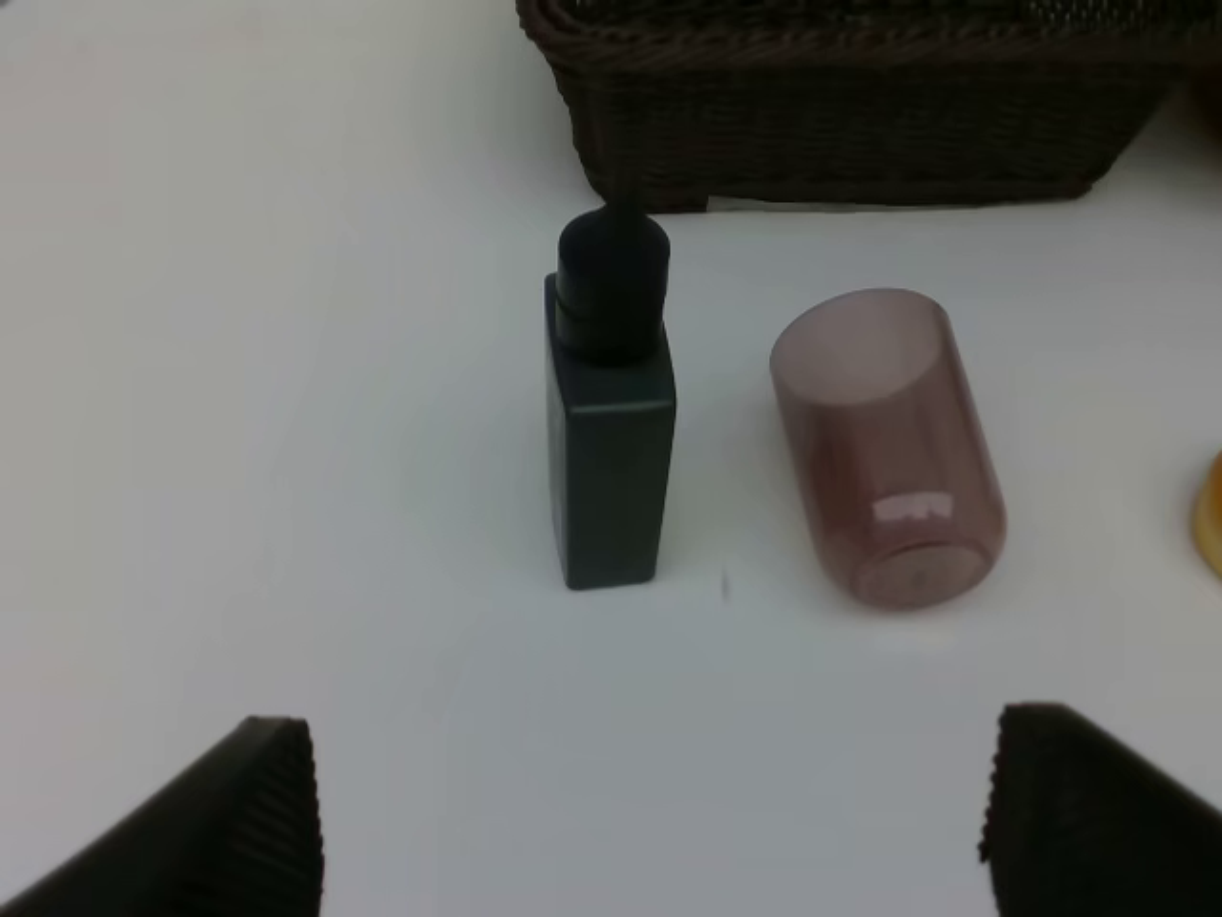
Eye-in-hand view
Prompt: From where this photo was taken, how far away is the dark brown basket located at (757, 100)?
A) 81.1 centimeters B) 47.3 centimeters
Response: B

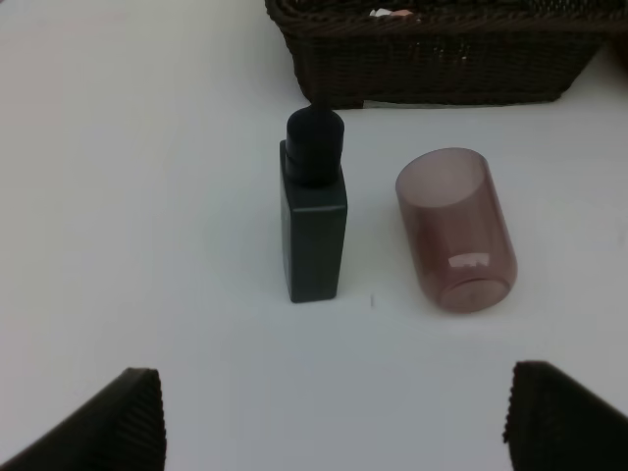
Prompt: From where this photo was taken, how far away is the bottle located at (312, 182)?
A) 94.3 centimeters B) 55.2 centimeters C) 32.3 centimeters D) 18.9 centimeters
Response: C

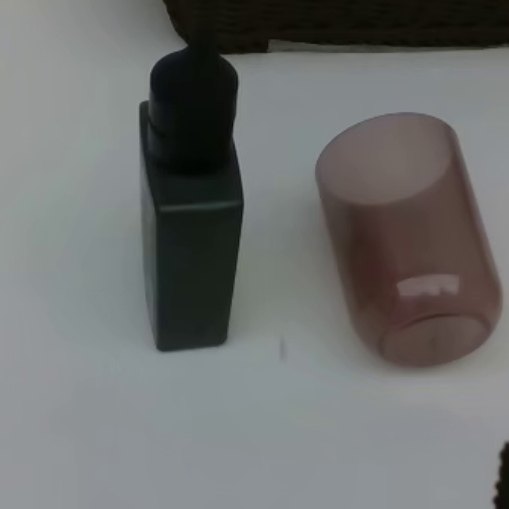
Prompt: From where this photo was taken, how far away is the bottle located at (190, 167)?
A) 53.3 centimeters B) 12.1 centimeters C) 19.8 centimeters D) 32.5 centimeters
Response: D

